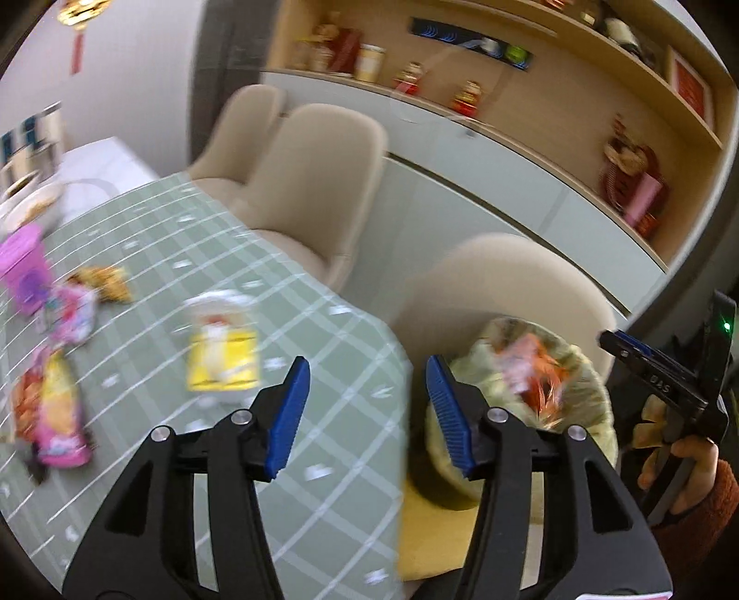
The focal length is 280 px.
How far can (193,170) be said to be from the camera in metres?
1.040

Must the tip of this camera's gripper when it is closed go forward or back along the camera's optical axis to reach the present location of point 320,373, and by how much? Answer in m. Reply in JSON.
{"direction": "forward", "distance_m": 0.128}

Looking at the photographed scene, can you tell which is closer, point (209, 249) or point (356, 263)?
point (209, 249)

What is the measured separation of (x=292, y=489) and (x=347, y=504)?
0.148 feet

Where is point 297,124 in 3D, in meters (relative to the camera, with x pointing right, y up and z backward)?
(-0.212, 0.516, -0.731)

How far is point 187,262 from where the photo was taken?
306 millimetres

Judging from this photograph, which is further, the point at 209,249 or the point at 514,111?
the point at 514,111

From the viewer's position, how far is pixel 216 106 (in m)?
1.172

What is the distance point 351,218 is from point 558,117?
815 millimetres

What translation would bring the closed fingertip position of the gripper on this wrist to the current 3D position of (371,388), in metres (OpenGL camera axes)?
(0.005, -0.055, -0.128)

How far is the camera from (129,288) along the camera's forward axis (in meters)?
0.251

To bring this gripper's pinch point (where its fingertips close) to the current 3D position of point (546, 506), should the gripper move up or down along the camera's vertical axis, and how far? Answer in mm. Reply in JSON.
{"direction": "down", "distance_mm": 27}

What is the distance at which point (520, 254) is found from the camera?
1.122 feet

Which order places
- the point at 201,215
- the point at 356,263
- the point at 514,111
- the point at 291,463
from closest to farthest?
the point at 291,463 < the point at 201,215 < the point at 514,111 < the point at 356,263

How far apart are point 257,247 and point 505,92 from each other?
38.72 inches

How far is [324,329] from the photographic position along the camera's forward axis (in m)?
0.296

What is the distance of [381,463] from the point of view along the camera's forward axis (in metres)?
0.211

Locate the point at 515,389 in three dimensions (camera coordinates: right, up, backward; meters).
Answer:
(0.166, -0.106, -0.273)

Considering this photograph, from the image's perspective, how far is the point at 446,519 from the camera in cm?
34.0

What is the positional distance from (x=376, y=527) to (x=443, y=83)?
1220 mm

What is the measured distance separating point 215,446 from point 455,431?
72 millimetres

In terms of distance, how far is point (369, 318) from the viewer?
12.36 inches

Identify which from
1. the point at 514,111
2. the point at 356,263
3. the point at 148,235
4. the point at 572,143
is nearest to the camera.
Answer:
the point at 148,235

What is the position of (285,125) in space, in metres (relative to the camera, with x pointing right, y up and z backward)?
(-0.253, 0.525, -0.742)

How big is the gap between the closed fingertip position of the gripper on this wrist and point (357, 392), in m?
0.135

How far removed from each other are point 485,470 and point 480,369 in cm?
21.8

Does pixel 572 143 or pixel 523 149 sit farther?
pixel 572 143
